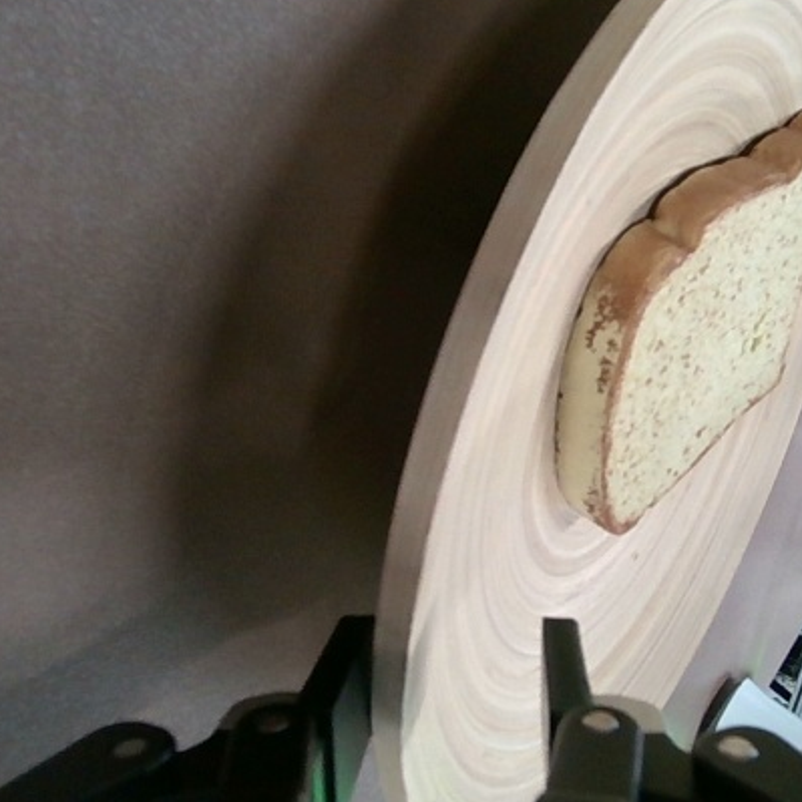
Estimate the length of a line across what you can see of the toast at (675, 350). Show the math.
Actual size: about 12.0 cm
Endpoints: (622, 534), (733, 156)
Size in the image = sqrt((733 - 622)^2 + (534 - 156)^2) = 394 px
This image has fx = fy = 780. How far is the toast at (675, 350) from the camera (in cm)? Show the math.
Distance from the camera = focal length * actual size / size in the image = 780 * 12.0 / 394 = 23.8 cm
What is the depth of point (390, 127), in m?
0.152
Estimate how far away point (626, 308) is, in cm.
19.3
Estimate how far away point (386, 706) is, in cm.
13.9
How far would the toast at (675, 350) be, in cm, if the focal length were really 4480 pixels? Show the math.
Distance from the camera = focal length * actual size / size in the image = 4480 * 12.0 / 394 = 136.4 cm
